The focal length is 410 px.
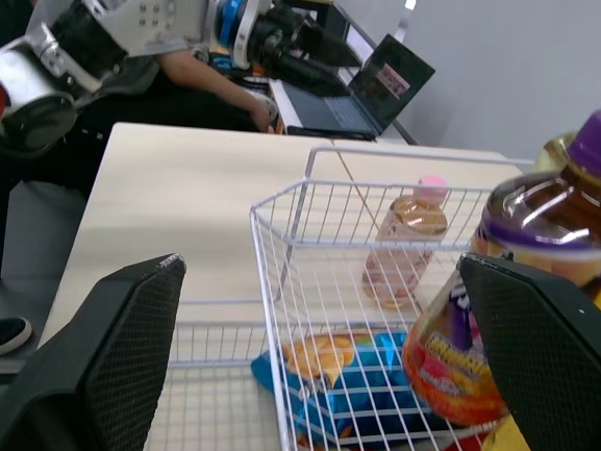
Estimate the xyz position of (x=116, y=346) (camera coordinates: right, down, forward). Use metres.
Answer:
(-0.029, 0.019, 0.062)

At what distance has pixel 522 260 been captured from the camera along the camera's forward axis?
14.9 centimetres

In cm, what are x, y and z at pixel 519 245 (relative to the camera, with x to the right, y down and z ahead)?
(8.0, 0.7, 15.0)

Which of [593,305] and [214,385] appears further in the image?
[214,385]

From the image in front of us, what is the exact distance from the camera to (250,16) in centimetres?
34.3

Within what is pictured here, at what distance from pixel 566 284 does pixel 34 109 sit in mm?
380

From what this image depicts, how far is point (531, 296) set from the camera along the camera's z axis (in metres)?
0.076

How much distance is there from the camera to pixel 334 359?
0.257 m

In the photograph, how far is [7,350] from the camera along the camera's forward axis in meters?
1.016

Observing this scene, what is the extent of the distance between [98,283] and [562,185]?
15.9 centimetres

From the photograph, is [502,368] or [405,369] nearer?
[502,368]

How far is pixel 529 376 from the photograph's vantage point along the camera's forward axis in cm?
7.7

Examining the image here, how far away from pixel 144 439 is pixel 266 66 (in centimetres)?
35.0

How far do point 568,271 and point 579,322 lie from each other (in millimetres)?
89

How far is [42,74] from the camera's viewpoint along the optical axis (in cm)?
33.1

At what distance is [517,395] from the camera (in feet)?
0.265

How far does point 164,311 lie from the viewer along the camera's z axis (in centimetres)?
8.6

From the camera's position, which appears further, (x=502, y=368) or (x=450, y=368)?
(x=450, y=368)

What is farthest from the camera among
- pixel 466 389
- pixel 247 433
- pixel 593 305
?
pixel 247 433

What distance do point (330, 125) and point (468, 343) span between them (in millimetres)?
1014

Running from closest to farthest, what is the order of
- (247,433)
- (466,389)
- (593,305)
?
(593,305), (466,389), (247,433)

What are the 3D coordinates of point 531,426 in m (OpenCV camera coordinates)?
(0.043, 0.037, 0.076)
